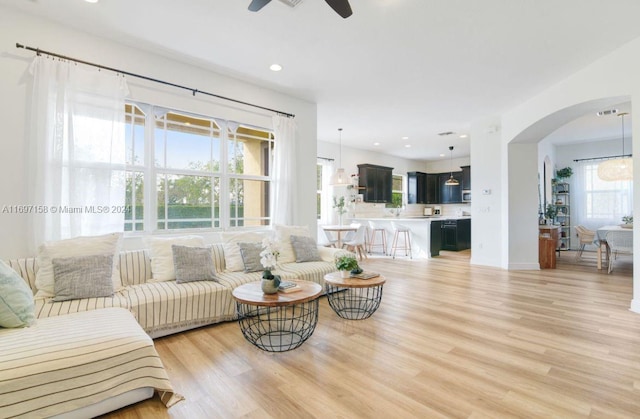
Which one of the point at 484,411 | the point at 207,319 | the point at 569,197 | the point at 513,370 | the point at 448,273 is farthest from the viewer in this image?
the point at 569,197

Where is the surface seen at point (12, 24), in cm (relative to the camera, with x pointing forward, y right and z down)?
(279, -282, -170)

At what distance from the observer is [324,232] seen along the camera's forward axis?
737cm

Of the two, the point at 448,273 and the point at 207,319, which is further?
the point at 448,273

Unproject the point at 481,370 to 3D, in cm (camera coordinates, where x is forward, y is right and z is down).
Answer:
(220, 117, 117)

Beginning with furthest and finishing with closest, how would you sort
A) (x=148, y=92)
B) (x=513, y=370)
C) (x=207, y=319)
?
(x=148, y=92)
(x=207, y=319)
(x=513, y=370)

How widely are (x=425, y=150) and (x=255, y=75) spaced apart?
6.55 meters

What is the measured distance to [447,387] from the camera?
1998mm

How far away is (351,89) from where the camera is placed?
461 centimetres

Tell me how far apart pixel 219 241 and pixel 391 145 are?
19.6ft

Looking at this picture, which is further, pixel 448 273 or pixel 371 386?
pixel 448 273

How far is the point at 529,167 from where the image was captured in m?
5.74

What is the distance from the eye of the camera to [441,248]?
8.84 meters

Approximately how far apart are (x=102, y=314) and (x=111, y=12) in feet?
8.79

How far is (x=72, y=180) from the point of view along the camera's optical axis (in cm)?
295

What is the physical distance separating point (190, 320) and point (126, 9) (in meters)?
2.92

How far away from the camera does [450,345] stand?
2609mm

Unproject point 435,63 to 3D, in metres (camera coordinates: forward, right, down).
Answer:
(3.79, 1.44, -1.82)

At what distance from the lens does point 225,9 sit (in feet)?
9.04

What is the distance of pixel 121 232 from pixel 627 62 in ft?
19.1

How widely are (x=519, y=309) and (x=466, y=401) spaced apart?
2.22 metres

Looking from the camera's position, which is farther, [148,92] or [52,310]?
[148,92]

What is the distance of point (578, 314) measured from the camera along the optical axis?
11.0 feet
